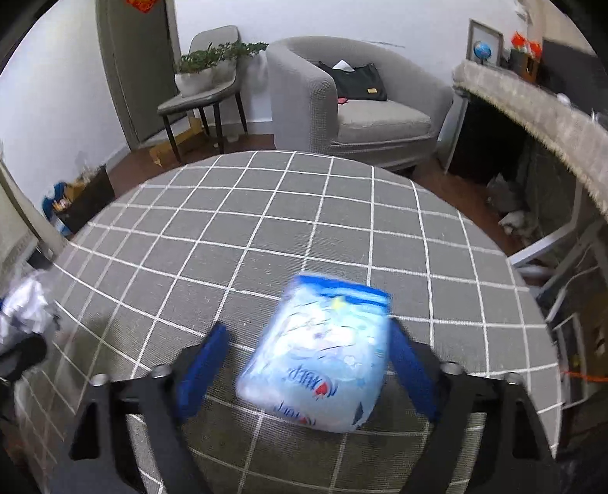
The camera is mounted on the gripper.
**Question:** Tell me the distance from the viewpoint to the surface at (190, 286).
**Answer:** 13.9 centimetres

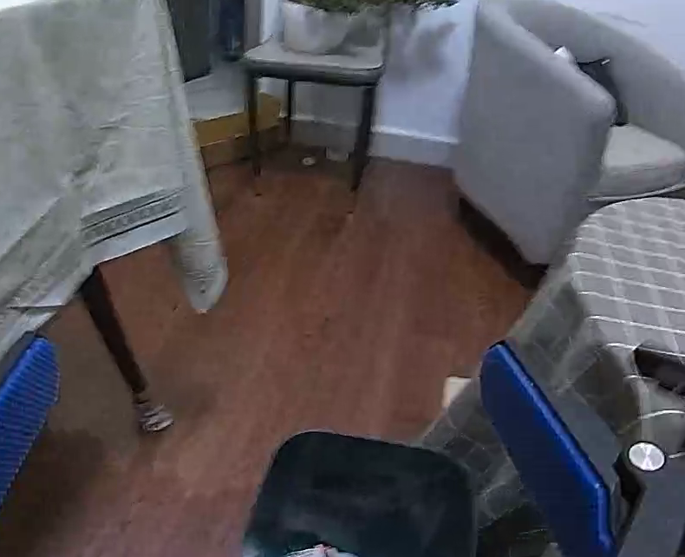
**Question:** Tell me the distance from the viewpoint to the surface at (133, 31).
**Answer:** 45.6 centimetres

